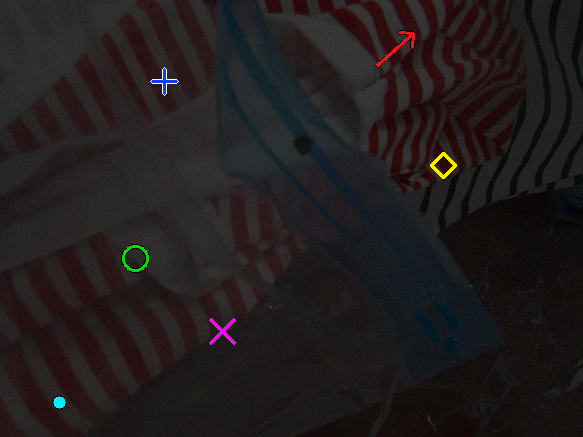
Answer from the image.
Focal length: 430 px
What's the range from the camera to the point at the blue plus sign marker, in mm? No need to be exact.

151

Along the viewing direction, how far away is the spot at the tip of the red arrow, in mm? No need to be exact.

148

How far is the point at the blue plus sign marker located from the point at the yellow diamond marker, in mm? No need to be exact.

120

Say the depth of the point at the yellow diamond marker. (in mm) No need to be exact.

194

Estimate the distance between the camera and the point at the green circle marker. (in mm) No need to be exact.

150

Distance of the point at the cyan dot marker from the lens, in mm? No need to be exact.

136

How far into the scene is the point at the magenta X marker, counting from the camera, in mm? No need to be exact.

172

